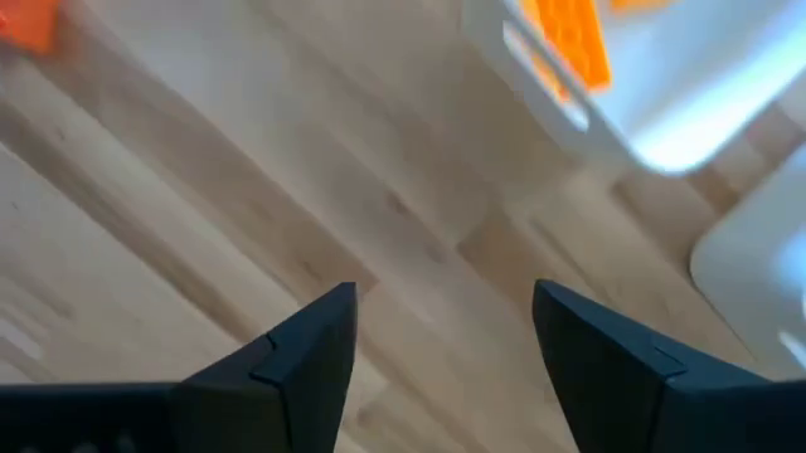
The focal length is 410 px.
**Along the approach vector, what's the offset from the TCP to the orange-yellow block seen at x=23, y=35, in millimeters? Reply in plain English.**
Depth-wise, along the approach, the orange-yellow block seen at x=23, y=35 lies in front of the fingers by 140 mm.

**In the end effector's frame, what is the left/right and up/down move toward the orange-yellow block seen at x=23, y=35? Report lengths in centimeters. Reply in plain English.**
To line the gripper up with the orange-yellow block seen at x=23, y=35 in its own frame, it should move 21.6 cm left and 7.5 cm up.

